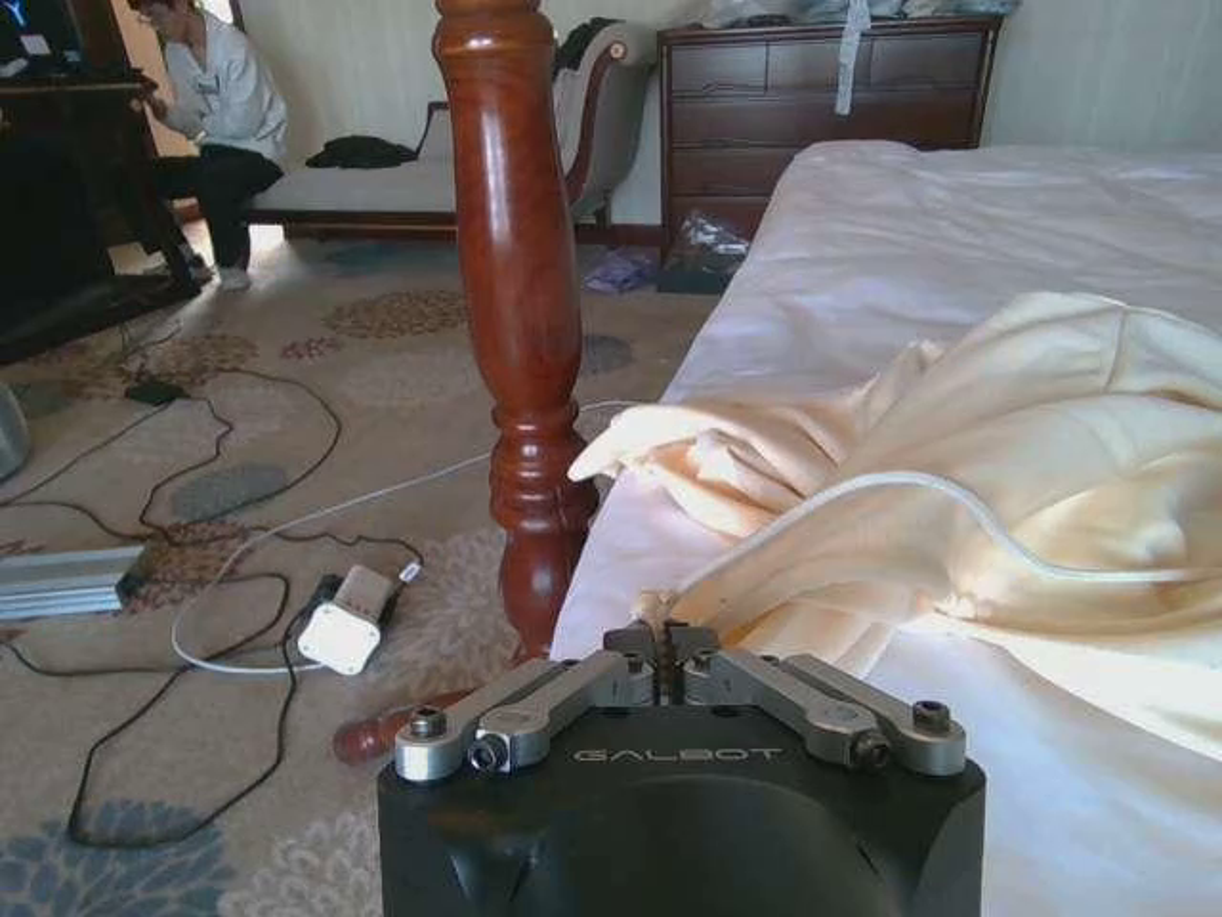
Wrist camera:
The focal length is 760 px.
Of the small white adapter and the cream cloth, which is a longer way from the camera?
The small white adapter.
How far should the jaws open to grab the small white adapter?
Roughly 9.4 cm.
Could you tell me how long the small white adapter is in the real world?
Roughly 16.9 cm.
